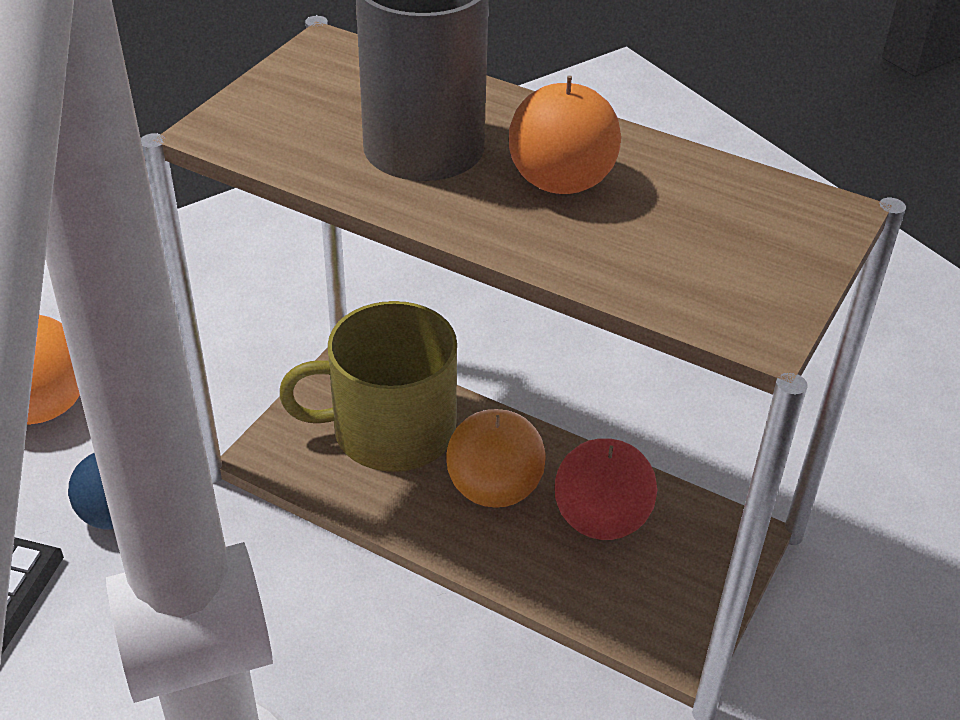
How far is the mug at pixel 386,359 away from pixel 63,118? Roughly is fine. Say it as you would aloud. Answer: Forty-eight centimetres.
Okay, the mug at pixel 386,359 versus pixel 63,118: which one's closer to the camera? Answer: Pixel 63,118.
how far away is pixel 718,575 from the camera in this shot
Roughly is fine. Say it as you would aloud. Answer: Eighty-six centimetres.
Assess if pixel 873,185 is at a larger distance from the camera than pixel 726,116. Answer yes or no. Answer: Yes.
How far is pixel 112,536 from me, looking through this camera? Roughly is fine. Say it as you would aloud. Answer: Eighty-eight centimetres.
Order pixel 395,29 and pixel 383,257 by distance to the camera: which is closest? Answer: Pixel 395,29.
